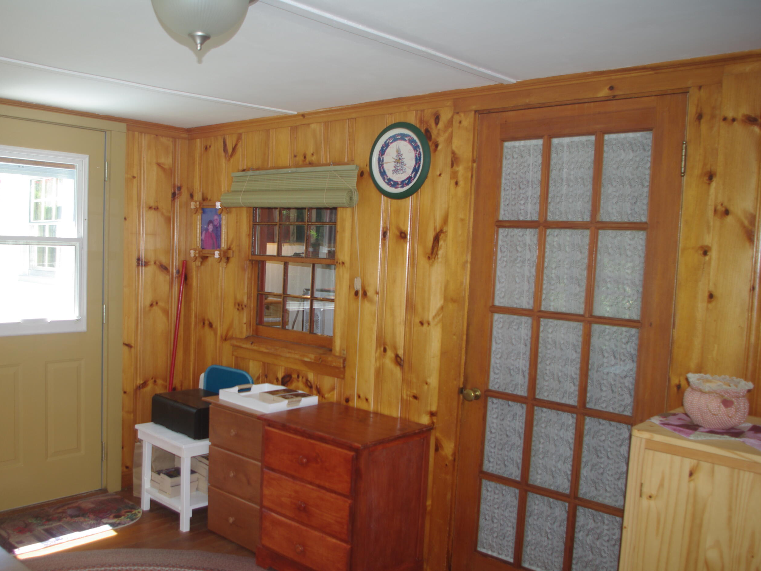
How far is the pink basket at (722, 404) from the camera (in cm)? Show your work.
Opposite edges: (683, 401), (748, 401)
Real size ≈ 19.8 cm
Size in pixels = 748 - 683 = 65 px
Focal length ≈ 680 px
Distance = focal length × real size / size in pixels = 680 × 19.8 / 65 = 207.1 cm
